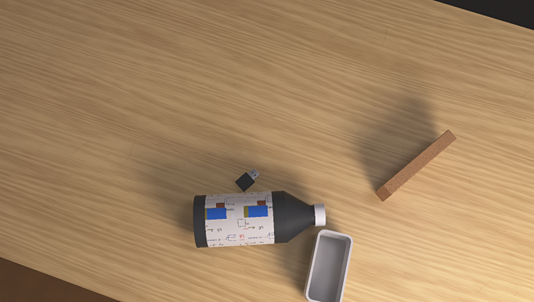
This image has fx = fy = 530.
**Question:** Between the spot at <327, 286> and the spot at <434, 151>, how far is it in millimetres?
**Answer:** 226

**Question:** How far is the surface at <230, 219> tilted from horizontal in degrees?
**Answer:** 7

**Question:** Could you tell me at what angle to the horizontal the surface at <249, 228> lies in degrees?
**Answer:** 28

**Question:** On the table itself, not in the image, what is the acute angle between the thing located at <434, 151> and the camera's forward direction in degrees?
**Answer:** 51

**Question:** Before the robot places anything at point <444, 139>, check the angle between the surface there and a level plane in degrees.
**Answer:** 0

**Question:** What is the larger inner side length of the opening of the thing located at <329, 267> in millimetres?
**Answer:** 86

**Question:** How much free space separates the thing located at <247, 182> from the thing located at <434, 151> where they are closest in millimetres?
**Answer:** 162

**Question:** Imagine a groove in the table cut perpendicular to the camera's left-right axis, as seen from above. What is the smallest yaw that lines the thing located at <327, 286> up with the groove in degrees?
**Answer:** 13

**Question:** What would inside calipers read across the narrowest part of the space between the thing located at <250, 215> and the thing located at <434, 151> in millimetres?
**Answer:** 78

